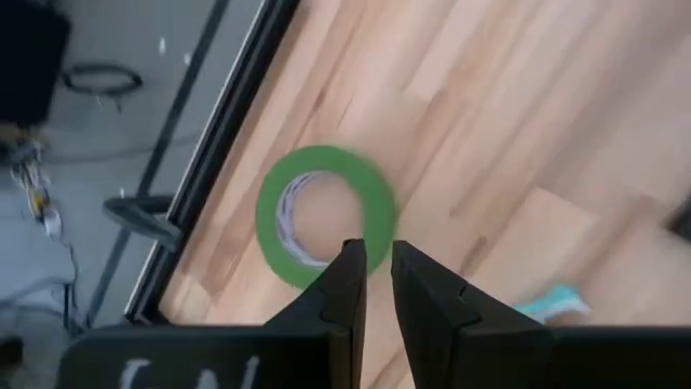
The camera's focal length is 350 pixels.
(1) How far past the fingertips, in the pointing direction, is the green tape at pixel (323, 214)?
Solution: 19.1 centimeters in the pointing direction.
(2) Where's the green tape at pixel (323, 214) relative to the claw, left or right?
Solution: Hmm, left.
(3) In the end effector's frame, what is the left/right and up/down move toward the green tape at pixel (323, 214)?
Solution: The gripper should go 3.3 centimeters to the left and 6.5 centimeters down.
